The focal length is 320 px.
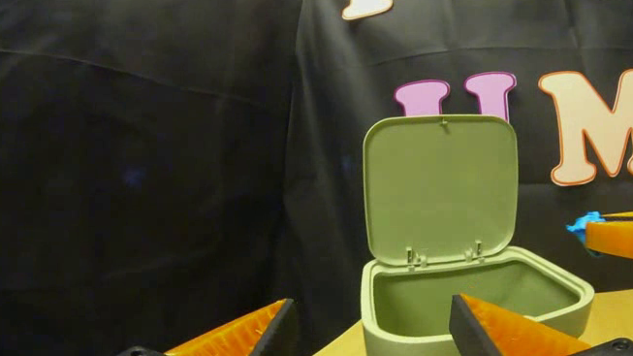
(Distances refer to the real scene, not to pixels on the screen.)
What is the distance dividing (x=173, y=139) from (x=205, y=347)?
522 mm

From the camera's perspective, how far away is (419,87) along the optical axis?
2.333 feet

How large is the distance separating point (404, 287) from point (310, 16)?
36.18 inches

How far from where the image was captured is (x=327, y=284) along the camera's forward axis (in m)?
0.896

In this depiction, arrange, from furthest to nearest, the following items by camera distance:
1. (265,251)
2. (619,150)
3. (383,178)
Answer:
(265,251) → (619,150) → (383,178)

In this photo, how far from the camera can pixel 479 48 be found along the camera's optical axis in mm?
618

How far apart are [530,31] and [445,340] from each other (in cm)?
77.4

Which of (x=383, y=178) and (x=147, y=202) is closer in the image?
(x=383, y=178)

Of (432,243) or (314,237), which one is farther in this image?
(314,237)

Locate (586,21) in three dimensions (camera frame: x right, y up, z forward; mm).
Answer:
(641, 438, 443)

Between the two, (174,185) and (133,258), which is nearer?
(133,258)

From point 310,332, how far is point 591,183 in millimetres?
983

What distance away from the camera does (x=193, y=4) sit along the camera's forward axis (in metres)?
0.524

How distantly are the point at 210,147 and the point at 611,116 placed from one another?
89.5cm

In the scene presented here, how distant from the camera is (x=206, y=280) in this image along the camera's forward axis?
61.4cm

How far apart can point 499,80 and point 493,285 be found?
0.537 m

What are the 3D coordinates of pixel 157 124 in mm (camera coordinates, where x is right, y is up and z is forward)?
(-294, 103, 506)

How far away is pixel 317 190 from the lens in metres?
0.881

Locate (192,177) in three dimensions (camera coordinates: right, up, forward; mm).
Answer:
(-250, 0, 586)

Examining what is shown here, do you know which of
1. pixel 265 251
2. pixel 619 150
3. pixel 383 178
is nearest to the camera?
pixel 383 178

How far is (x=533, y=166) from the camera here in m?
0.566

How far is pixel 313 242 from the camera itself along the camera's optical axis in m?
0.899

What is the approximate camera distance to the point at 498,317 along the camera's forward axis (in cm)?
10.1
